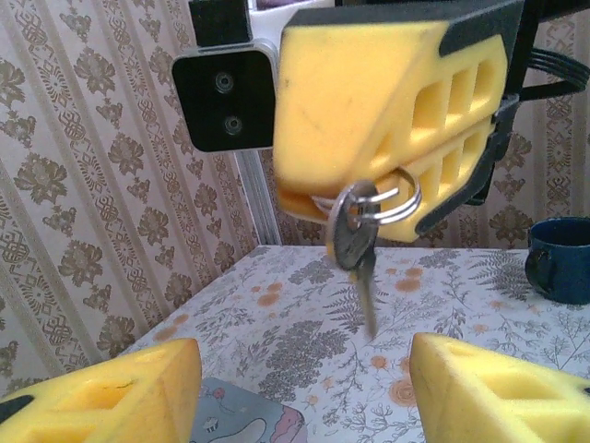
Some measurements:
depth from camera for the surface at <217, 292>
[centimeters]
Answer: The depth is 70.5 cm.
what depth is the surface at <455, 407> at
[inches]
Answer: It's 2.7 in away.
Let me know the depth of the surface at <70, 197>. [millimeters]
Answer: The surface at <70, 197> sits about 539 mm away.
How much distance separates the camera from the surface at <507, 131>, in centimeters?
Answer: Around 10.2 cm.
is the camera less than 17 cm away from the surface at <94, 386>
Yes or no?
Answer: yes
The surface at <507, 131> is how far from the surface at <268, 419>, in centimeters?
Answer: Just about 28.8 cm.
